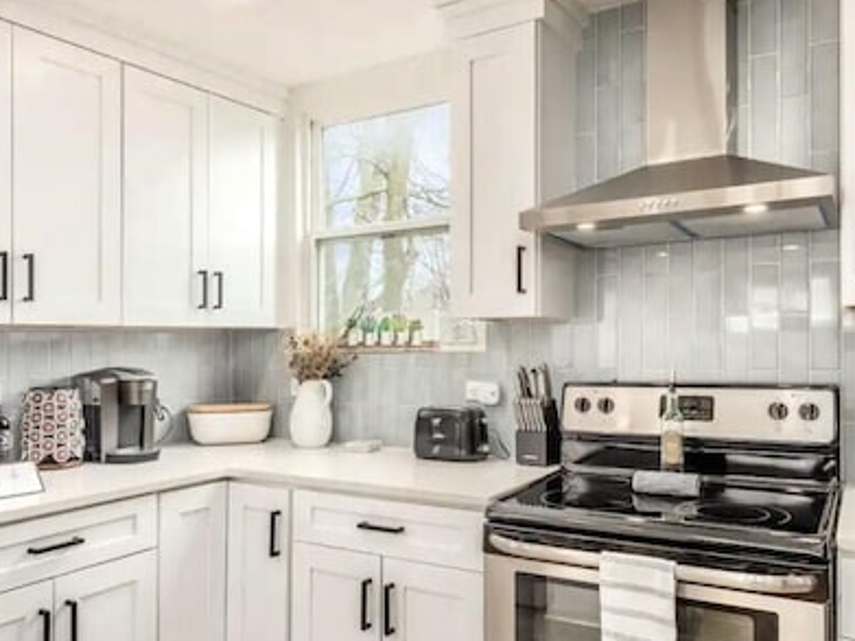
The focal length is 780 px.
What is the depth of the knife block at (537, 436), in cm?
260.5
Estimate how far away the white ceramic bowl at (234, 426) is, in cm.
323.0
